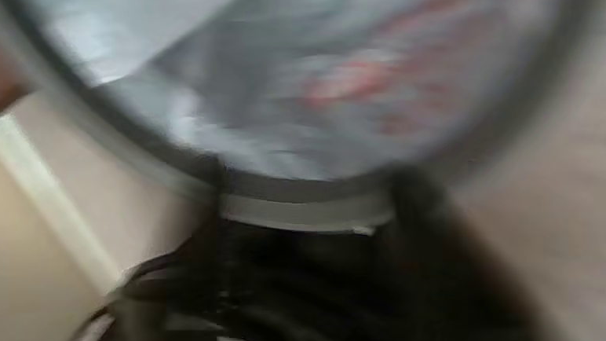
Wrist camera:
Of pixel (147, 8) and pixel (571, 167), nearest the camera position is pixel (147, 8).
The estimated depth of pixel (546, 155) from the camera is 470 millimetres.
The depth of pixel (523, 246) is 549 millimetres.
